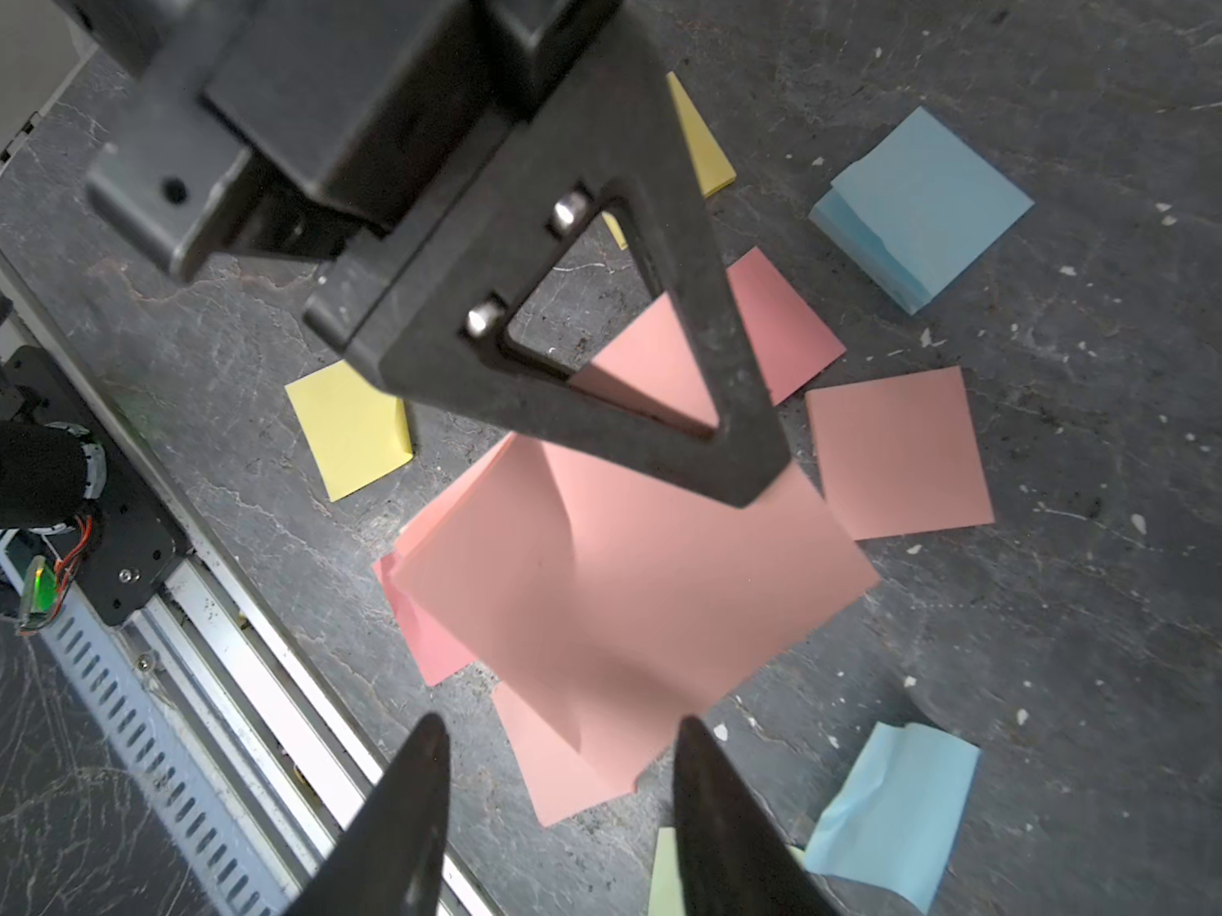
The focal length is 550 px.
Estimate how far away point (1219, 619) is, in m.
0.261
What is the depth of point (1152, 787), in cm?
25.8
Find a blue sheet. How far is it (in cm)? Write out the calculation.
Pixel: (887, 825)
Edge pixels: (840, 788), (957, 830)
Span in pixels = √((957 − 840)² + (830 − 788)²) = 124 px
True span ≈ 5.8 cm
Depth = focal length × true span ÷ span in pixels = 550 × 5.8 ÷ 124 = 25.7 cm
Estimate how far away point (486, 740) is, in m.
0.313
